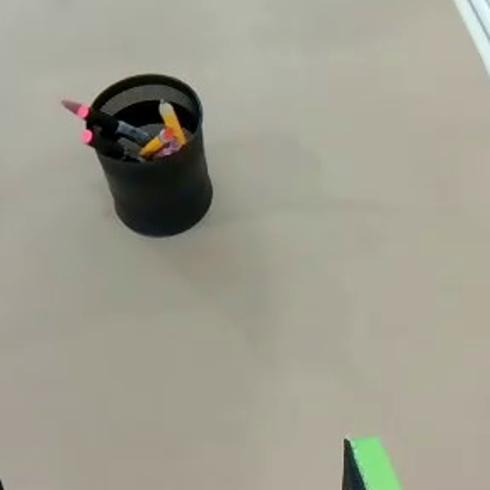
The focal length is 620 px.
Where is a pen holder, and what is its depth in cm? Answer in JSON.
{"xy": [160, 194], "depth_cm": 44.0}
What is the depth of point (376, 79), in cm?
53.1
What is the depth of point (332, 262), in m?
0.464
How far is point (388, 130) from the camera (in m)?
0.506
